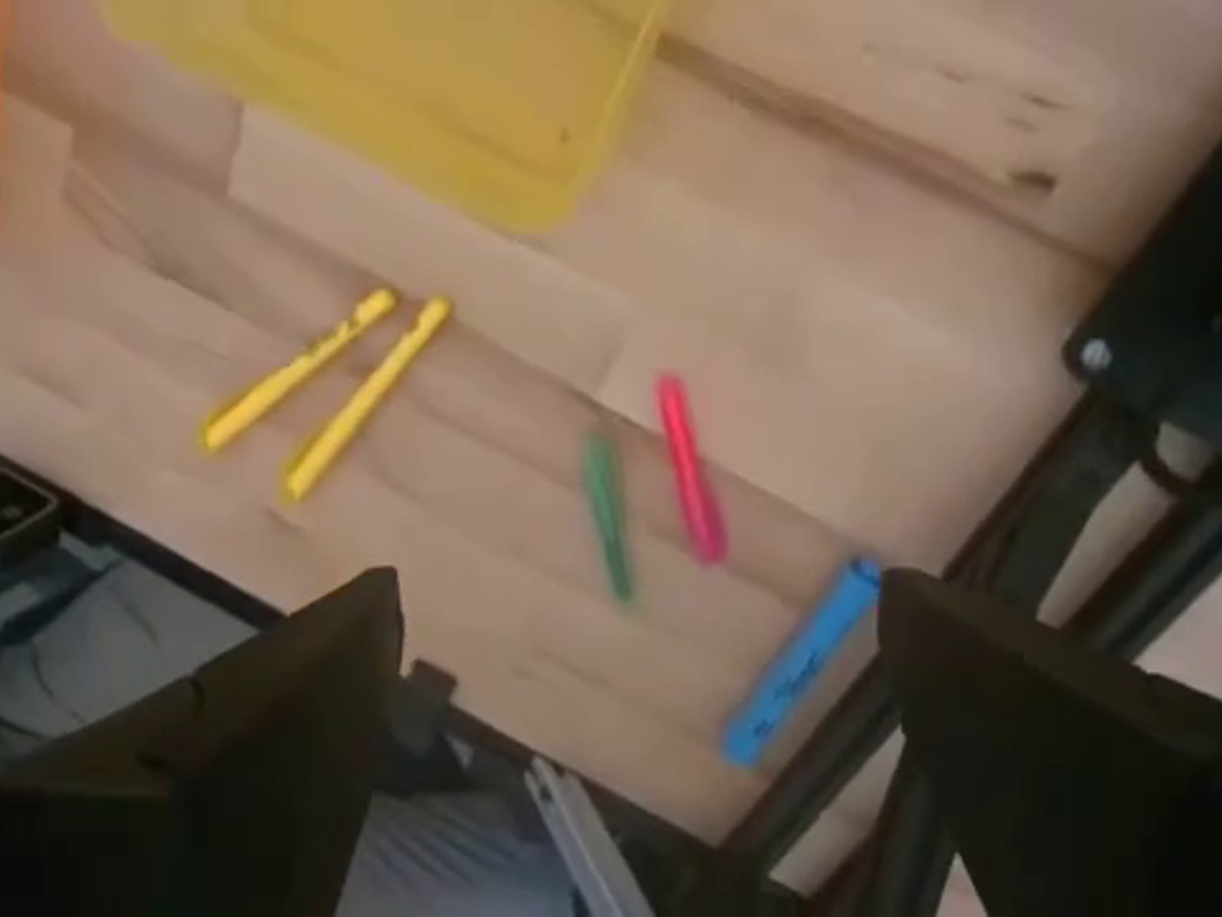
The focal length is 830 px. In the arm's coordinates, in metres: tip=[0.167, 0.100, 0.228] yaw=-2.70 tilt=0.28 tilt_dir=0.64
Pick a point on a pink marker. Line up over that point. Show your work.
Pink marker: at (703, 518)
Going straight down, the gripper lands at: (761, 274)
Offset right in the picture ≈ -0.015 m
Offset up in the picture ≈ -0.106 m
Picture right, in the arm's axes = (cos(yaw), sin(yaw)) = (cos(-2.70), sin(-2.70)) = (-0.904, -0.427)
Picture up, in the arm's axes = (-sin(yaw), cos(yaw)) = (0.427, -0.904)
Move = offset right × picture right + offset up × picture up = -0.015 × (-0.904, -0.427) + (-0.106) × (0.427, -0.904) = (-0.032, 0.102) m
Goal = tip + move = (0.167, 0.100) + (-0.032, 0.102) = (0.135, 0.202) m
Length of the move = √((-0.032)² + 0.102²) = 0.107 m
Lined up already (within 0.02 m)? 0.107 ≥ 0.02, so no
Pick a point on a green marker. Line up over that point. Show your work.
Green marker: at (607, 500)
Going straight down, the gripper lands at: (761, 274)
Offset right in the picture ≈ -0.057 m
Offset up in the picture ≈ -0.102 m
Picture right, in the arm's axes = (cos(yaw), sin(yaw)) = (cos(-2.70), sin(-2.70)) = (-0.904, -0.427)
Picture up, in the arm's axes = (-sin(yaw), cos(yaw)) = (0.427, -0.904)
Move = offset right × picture right + offset up × picture up = -0.057 × (-0.904, -0.427) + (-0.102) × (0.427, -0.904) = (0.008, 0.117) m
Goal = tip + move = (0.167, 0.100) + (0.008, 0.117) = (0.175, 0.217) m
Length of the move = √(0.008² + 0.117²) = 0.117 m
Lined up already (within 0.02 m)? 0.117 ≥ 0.02, so no
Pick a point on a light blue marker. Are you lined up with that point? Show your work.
Light blue marker: at (787, 678)
Going straight down, the gripper lands at: (761, 274)
Offset right in the picture ≈ 0.029 m
Offset up in the picture ≈ -0.176 m
Picture right, in the arm's axes = (cos(yaw), sin(yaw)) = (cos(-2.70), sin(-2.70)) = (-0.904, -0.427)
Picture up, in the arm's axes = (-sin(yaw), cos(yaw)) = (0.427, -0.904)
Move = offset right × picture right + offset up × picture up = 0.029 × (-0.904, -0.427) + (-0.176) × (0.427, -0.904) = (-0.101, 0.147) m
Goal = tip + move = (0.167, 0.100) + (-0.101, 0.147) = (0.066, 0.247) m
Length of the move = √((-0.101)² + 0.147²) = 0.178 m
Lined up (within 0.02 m)? 0.178 ≥ 0.02, so no
